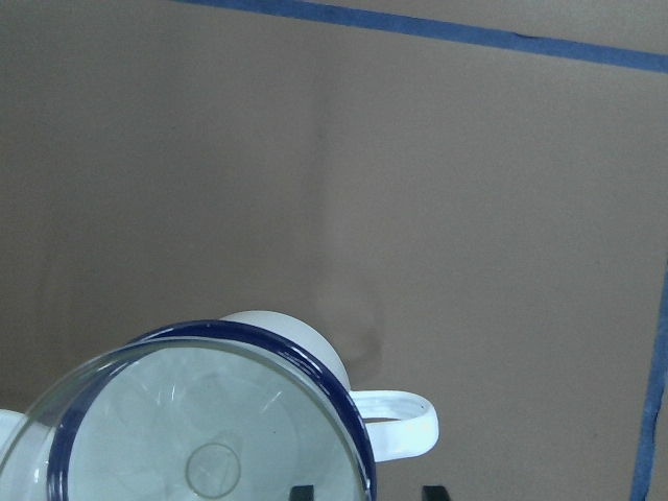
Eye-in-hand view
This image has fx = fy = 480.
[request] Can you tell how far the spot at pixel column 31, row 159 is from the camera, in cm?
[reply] 26.5 cm
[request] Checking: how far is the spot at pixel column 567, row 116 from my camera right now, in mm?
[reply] 261 mm
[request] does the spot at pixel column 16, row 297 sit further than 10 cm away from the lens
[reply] yep
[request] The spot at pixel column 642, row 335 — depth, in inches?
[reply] 10.2 in
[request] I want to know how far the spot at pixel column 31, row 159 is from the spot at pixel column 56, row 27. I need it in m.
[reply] 0.074 m
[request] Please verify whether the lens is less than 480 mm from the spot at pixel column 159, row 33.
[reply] yep
